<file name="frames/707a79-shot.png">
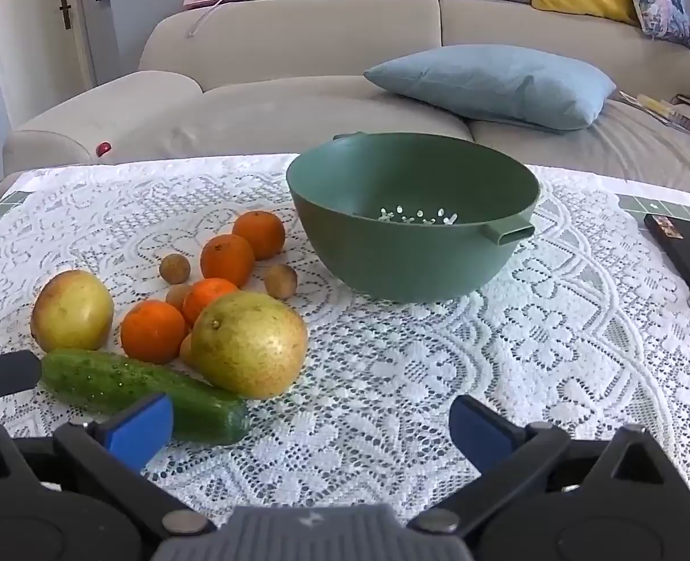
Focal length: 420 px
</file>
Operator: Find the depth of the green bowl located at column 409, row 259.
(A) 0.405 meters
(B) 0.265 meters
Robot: (B)
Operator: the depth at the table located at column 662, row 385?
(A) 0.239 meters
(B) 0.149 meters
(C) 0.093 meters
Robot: (A)
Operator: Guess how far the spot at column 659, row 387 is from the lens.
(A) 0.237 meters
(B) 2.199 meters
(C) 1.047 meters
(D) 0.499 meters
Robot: (A)
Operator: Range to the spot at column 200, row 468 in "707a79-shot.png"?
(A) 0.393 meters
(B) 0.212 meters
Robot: (B)
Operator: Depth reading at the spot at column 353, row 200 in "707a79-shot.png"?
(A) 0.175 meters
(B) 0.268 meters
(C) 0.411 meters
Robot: (C)
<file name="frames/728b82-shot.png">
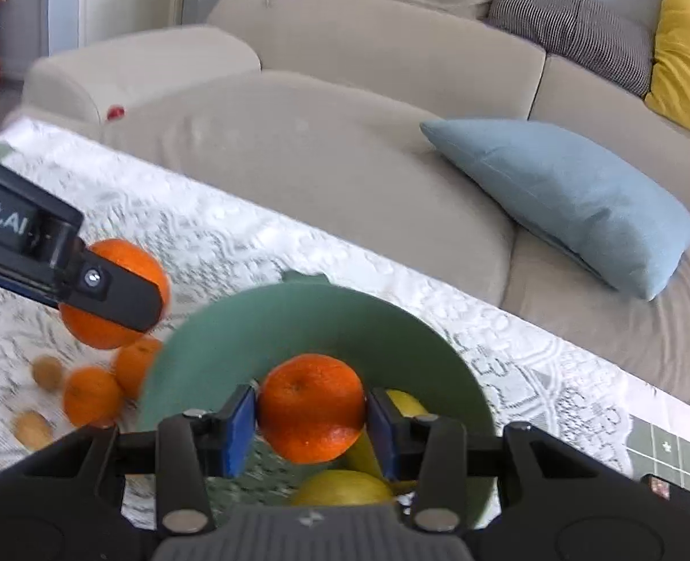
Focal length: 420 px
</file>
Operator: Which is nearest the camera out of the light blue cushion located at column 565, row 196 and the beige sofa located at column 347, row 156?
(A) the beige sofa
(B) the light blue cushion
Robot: (B)
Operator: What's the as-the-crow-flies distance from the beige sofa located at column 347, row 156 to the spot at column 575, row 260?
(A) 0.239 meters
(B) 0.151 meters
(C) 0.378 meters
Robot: (C)
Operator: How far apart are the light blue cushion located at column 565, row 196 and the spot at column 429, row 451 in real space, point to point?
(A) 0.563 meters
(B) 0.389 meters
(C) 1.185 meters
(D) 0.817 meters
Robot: (A)
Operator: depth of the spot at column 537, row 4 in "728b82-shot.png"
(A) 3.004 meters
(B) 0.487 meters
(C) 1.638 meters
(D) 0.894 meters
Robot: (D)
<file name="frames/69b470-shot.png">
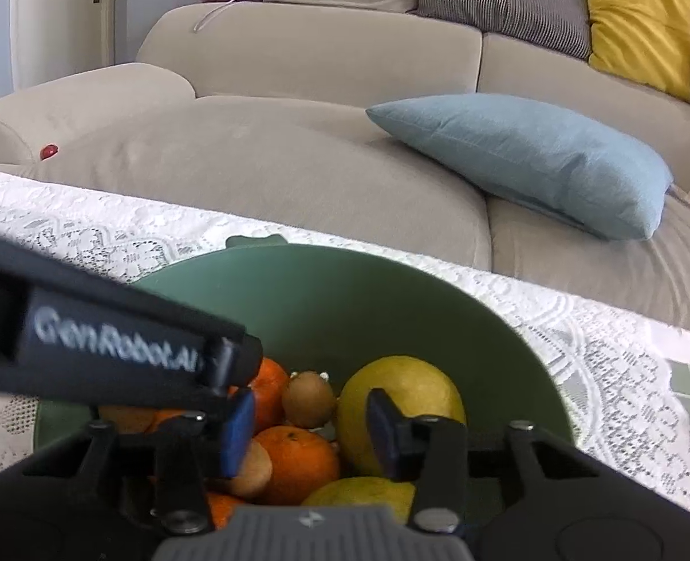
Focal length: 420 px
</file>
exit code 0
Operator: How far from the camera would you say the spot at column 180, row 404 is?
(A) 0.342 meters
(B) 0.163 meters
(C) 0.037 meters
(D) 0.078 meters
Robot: (D)
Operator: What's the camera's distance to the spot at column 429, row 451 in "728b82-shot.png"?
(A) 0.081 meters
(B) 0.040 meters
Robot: (A)
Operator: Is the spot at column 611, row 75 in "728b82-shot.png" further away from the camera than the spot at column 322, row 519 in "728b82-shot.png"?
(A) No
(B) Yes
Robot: (B)
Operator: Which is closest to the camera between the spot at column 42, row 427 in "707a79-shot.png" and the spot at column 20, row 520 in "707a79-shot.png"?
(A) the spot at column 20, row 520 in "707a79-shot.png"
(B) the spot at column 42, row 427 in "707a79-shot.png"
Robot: (A)
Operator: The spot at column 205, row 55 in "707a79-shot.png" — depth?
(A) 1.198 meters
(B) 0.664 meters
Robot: (A)
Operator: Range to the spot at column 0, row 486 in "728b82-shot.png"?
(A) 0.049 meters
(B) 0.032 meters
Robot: (A)
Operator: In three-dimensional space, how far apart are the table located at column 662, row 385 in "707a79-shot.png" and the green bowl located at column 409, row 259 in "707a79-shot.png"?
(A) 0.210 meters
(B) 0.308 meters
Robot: (A)
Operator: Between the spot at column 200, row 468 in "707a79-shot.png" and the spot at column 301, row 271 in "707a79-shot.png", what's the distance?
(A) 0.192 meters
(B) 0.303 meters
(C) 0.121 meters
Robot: (A)
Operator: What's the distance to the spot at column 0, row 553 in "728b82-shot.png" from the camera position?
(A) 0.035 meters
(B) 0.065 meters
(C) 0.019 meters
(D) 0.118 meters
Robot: (A)
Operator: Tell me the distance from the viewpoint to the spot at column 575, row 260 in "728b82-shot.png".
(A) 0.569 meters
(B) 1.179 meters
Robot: (A)
